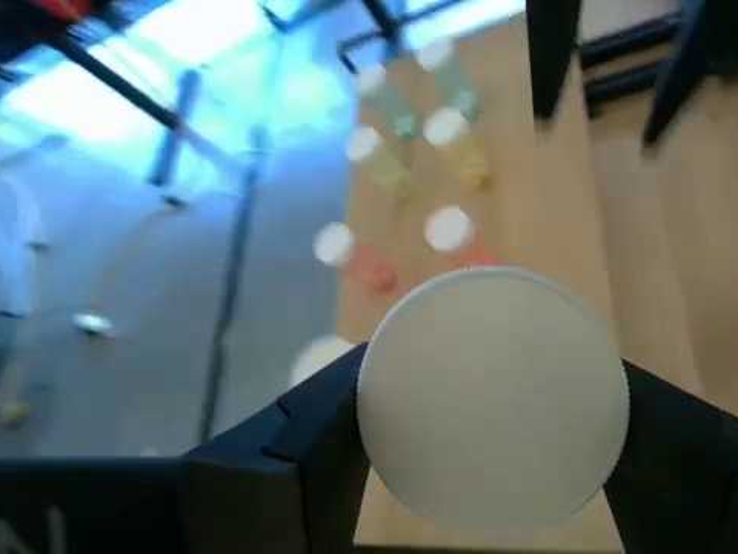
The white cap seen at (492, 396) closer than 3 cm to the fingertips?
Yep.
